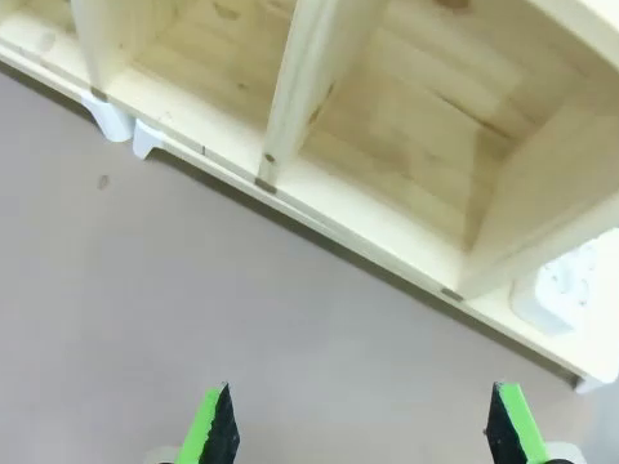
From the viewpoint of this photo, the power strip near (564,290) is 39cm away.
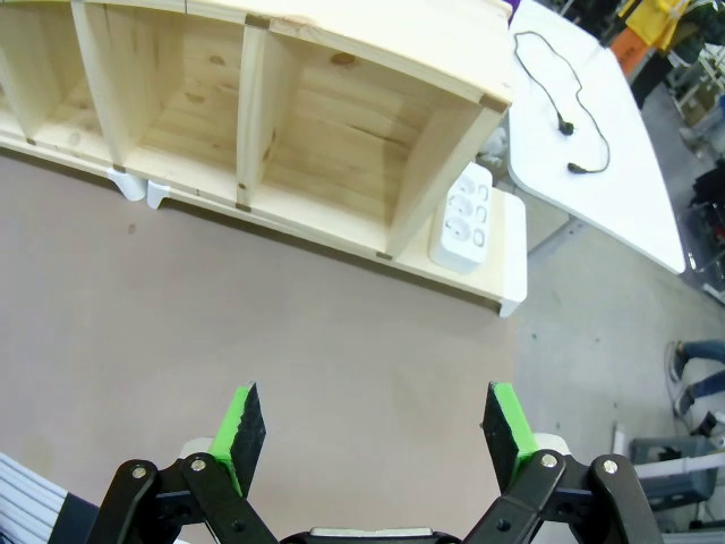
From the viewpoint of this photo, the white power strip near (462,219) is 55cm away.
